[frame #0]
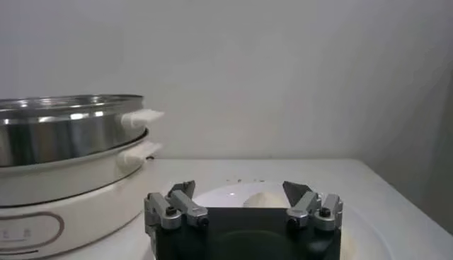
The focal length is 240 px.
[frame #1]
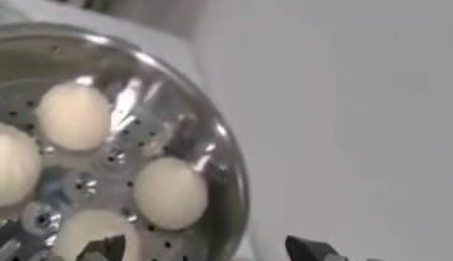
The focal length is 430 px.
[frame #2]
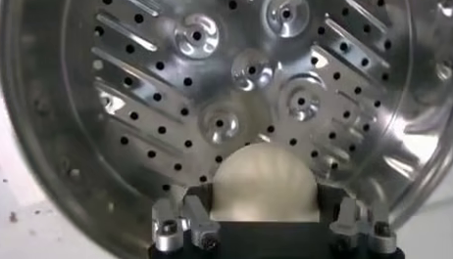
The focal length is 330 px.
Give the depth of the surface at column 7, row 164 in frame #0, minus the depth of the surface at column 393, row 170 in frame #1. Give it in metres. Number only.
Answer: -0.196
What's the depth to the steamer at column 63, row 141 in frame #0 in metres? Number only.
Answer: 0.311
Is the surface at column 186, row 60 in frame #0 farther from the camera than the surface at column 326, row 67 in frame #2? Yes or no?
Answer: Yes
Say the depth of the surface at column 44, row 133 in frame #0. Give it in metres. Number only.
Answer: 0.297
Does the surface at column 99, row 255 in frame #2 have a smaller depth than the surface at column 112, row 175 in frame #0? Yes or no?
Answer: No
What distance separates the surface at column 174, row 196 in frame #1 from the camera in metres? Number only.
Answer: 0.400
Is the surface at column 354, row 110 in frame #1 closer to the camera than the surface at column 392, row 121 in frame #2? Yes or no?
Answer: No
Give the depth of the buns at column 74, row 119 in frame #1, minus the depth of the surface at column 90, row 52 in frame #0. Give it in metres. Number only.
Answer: -0.314
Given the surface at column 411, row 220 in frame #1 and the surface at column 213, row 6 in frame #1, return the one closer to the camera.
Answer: surface at column 411, row 220 in frame #1
